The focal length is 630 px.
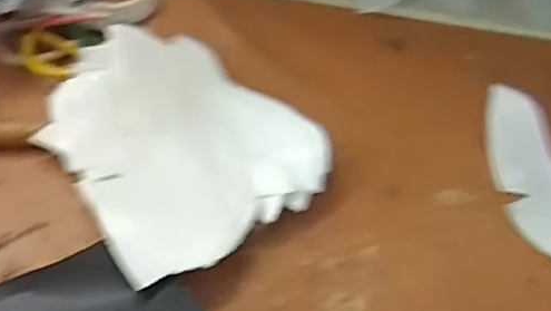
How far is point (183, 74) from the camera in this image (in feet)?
1.879

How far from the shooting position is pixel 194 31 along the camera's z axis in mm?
660

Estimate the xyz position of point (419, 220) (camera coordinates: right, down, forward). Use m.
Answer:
(0.113, 0.052, 0.536)

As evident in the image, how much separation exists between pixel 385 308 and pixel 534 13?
0.410m

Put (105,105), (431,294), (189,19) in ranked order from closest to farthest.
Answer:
1. (431,294)
2. (105,105)
3. (189,19)

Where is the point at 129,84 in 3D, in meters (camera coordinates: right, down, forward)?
(-0.132, -0.065, 0.560)

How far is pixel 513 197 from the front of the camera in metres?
0.566

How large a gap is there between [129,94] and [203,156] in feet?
0.309

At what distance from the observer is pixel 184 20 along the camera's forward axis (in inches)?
26.26

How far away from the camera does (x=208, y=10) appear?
0.688m

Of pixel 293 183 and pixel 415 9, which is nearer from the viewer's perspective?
pixel 293 183

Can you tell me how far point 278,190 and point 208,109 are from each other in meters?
0.100

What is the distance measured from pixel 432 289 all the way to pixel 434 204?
0.086 meters

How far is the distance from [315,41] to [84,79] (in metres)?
0.248

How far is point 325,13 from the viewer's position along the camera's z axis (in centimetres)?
71.1

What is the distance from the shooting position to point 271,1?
2.346 ft

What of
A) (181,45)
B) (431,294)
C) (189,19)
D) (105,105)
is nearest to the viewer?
(431,294)

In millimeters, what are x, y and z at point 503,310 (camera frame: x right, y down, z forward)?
(159, 110, 483)

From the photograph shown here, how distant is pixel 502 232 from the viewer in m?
0.532

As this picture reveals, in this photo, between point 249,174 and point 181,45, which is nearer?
point 249,174

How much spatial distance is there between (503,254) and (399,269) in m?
0.086

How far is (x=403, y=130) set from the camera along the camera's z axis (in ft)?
1.978

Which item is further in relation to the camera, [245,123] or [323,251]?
[245,123]
